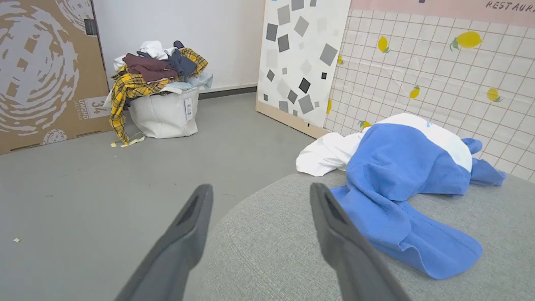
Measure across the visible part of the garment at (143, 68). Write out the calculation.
True size ≈ 22.1 cm
Edge pixels: (126, 64), (176, 77)
Apparent size = √((176 - 126)² + (77 - 64)²) = 52 px
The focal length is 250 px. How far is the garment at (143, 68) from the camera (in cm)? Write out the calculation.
Depth = focal length · true size / apparent size = 250 · 22.1 / 52 = 106.2 cm
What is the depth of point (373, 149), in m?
0.36
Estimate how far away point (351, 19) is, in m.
1.06
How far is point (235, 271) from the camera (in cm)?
28.9
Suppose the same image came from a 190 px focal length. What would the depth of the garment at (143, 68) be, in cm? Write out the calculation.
Depth = focal length · true size / apparent size = 190 · 22.1 / 52 = 80.8 cm
